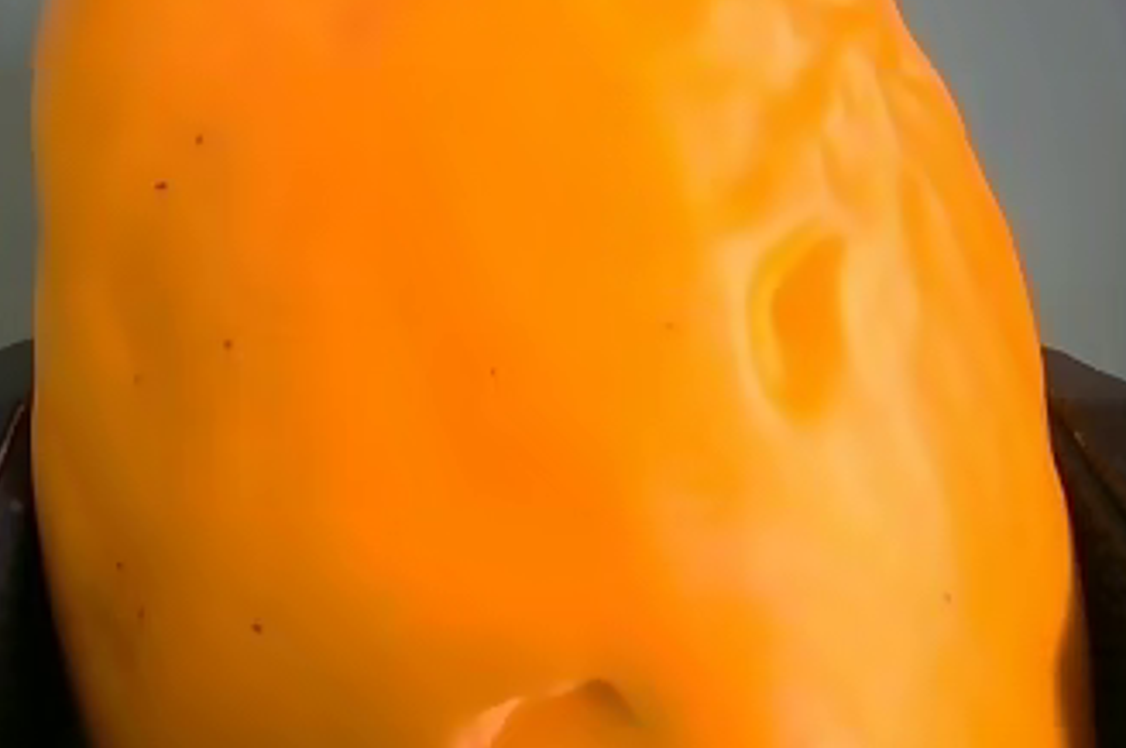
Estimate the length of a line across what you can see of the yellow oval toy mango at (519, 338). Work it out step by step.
Real span ≈ 5.3 cm
Edge pixels: (34, 367), (1031, 309)
Span in pixels = √((1031 - 34)² + (367 - 309)²) = 999 px
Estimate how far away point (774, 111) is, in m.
0.064
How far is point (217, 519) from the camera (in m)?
0.060
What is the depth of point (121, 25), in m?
0.070
